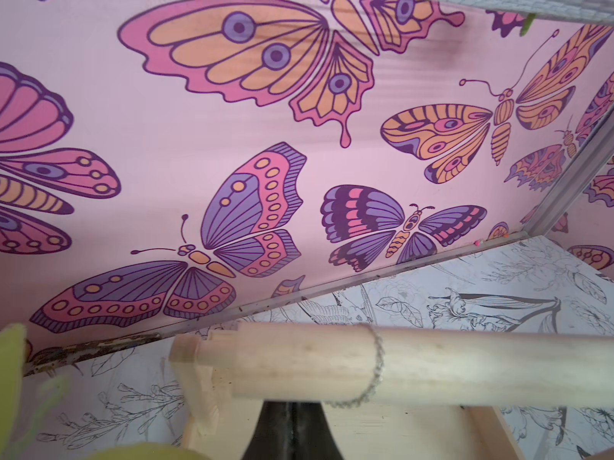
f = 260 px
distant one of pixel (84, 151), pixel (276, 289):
pixel (276, 289)
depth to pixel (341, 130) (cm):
29
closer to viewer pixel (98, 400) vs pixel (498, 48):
pixel (98, 400)
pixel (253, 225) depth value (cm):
31
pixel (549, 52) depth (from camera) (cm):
35
